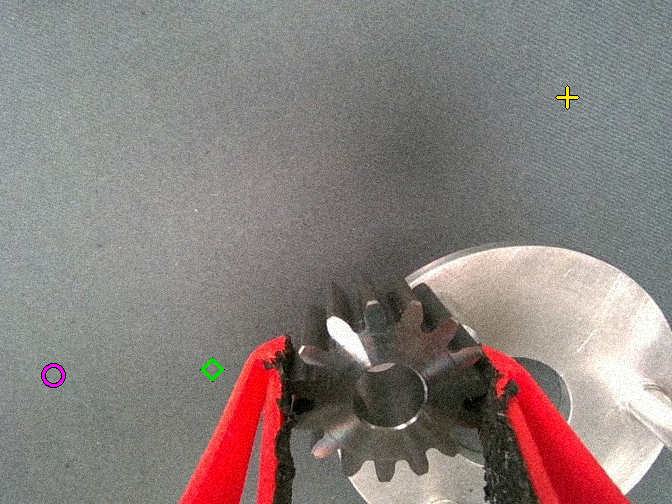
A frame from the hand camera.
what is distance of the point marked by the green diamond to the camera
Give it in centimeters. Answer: It's about 15.5 centimetres away.
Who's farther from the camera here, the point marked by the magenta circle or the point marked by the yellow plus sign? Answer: The point marked by the magenta circle is more distant.
